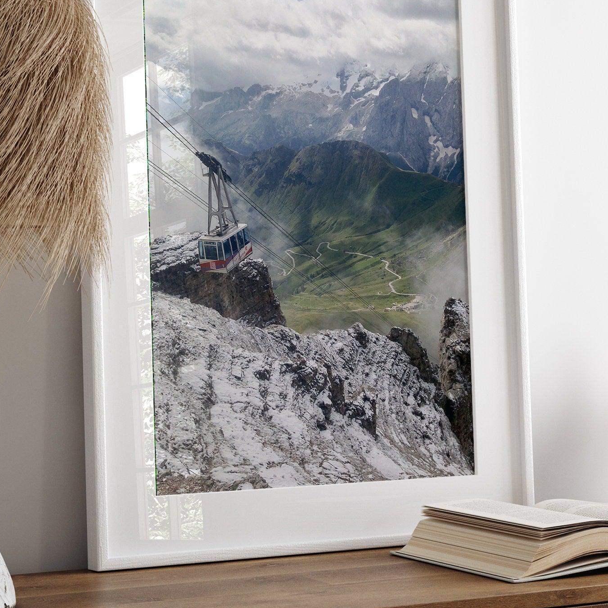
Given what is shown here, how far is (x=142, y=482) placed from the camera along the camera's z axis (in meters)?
1.32

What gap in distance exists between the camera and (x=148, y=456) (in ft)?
4.37

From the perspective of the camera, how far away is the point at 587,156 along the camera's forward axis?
166 centimetres

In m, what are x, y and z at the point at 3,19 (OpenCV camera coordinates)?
(-0.30, -0.29, 0.93)

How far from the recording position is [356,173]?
149cm

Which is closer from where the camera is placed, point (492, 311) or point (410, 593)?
point (410, 593)

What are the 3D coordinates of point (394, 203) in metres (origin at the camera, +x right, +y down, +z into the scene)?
(0.15, -0.16, 1.51)

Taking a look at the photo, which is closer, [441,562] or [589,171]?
[441,562]

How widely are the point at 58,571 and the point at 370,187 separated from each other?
738mm

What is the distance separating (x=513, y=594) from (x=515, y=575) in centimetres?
6

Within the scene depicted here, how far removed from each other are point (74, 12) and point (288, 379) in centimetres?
65

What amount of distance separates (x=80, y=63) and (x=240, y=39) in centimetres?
46

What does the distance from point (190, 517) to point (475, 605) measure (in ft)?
1.39

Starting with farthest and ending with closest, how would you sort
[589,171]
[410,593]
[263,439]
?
1. [589,171]
2. [263,439]
3. [410,593]

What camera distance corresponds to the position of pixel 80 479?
134 cm

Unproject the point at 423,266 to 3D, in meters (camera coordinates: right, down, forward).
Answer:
(0.19, -0.06, 1.52)

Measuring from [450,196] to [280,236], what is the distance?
0.30 meters

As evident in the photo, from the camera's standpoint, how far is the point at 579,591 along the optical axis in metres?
1.18

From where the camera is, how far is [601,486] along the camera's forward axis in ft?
5.48

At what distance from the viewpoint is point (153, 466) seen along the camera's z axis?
133 centimetres

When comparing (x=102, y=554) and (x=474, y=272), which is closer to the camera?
(x=102, y=554)

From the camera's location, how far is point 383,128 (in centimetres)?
151

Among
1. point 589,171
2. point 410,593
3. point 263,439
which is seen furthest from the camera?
point 589,171
